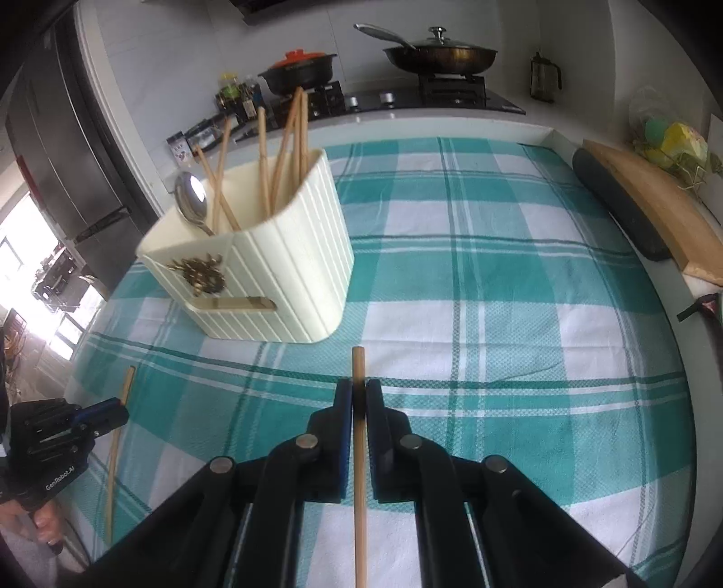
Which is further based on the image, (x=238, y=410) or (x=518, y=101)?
(x=518, y=101)

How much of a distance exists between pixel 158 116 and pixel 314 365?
926 mm

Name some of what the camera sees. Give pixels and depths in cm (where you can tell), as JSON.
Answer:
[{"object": "dark roll", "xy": [621, 203]}, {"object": "metal spoon", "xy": [192, 201], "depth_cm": 23.4}, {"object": "black pot", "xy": [301, 70]}, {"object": "lidded pan", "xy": [441, 54]}, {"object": "holder", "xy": [271, 267], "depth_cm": 16.9}, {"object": "table", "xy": [497, 272], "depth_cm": 24.9}]

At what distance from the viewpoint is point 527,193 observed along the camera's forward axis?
1.053ft

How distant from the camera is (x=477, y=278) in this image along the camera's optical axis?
0.249 meters

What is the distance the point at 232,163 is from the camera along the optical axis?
576 millimetres

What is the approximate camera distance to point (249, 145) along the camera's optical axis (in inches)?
21.40

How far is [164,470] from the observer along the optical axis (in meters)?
0.184

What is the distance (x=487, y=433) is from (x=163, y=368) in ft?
1.081

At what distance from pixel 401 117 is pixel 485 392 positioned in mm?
531

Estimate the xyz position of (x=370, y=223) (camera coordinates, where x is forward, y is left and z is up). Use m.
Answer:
(0.333, -0.017, 0.111)

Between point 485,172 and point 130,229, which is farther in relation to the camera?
point 130,229

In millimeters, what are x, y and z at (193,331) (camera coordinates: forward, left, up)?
(282, 189, -22)

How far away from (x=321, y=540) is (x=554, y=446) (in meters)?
0.176

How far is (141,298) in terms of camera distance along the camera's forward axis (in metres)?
0.355

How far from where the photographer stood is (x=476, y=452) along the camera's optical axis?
16.1cm

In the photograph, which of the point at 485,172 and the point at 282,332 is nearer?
the point at 282,332

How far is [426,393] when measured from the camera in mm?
196
